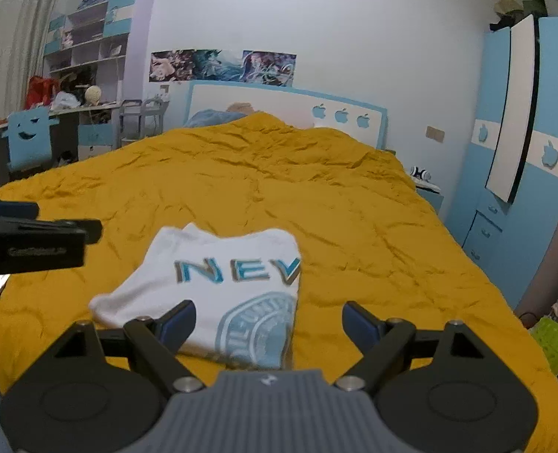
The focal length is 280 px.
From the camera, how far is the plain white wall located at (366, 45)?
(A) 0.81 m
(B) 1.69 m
B

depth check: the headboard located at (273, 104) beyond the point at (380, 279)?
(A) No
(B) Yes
B

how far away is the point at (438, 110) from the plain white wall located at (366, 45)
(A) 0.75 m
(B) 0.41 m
A

